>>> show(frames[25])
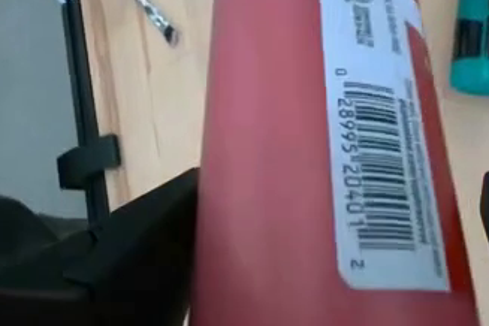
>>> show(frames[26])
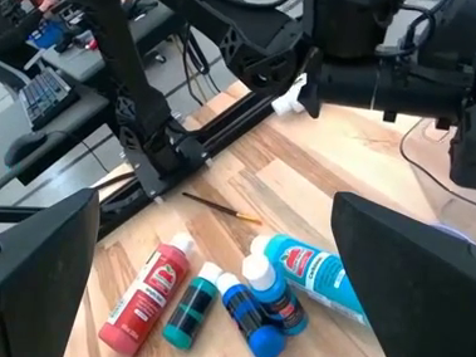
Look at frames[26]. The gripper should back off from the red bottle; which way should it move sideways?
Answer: right
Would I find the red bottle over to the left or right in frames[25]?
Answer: right
